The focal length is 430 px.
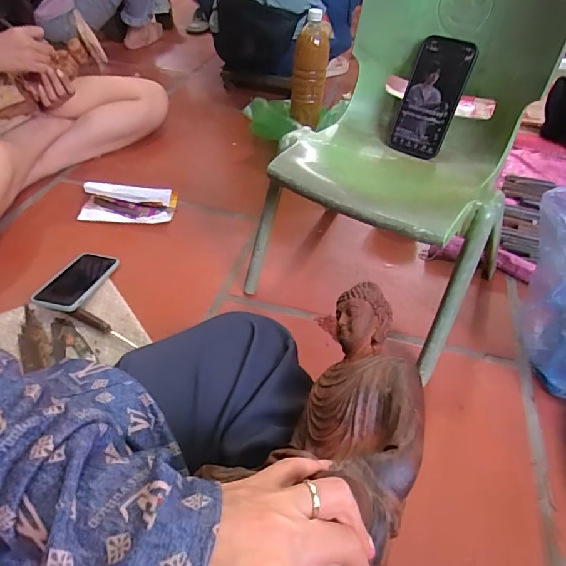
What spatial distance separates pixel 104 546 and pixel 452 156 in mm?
655

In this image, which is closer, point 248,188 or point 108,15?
point 248,188

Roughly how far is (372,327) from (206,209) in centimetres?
64.9

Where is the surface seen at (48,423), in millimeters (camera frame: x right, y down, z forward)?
(-117, 70, 217)

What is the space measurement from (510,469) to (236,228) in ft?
2.053

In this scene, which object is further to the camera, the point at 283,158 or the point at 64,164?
the point at 64,164

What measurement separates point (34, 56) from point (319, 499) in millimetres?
958

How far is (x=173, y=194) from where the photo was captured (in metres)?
0.954

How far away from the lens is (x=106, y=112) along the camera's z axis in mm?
1087

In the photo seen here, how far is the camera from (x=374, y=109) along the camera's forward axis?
2.312 feet

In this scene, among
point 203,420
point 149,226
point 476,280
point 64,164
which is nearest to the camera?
point 203,420

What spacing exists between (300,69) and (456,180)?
0.585 m

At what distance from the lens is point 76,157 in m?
1.042

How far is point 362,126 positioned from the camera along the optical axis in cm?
71.6

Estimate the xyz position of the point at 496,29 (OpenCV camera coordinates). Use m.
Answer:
(0.285, -0.339, 0.581)

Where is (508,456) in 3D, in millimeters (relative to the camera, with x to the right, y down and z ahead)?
(296, 227, 571)

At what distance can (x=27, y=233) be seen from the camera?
0.901 metres

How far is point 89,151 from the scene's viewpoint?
106.0 centimetres

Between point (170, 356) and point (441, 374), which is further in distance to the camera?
point (441, 374)

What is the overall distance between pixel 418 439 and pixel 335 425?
0.222 ft

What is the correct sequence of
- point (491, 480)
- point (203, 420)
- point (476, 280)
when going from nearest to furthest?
1. point (203, 420)
2. point (491, 480)
3. point (476, 280)

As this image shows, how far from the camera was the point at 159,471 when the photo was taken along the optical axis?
20.6 cm

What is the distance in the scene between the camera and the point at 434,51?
0.616 metres
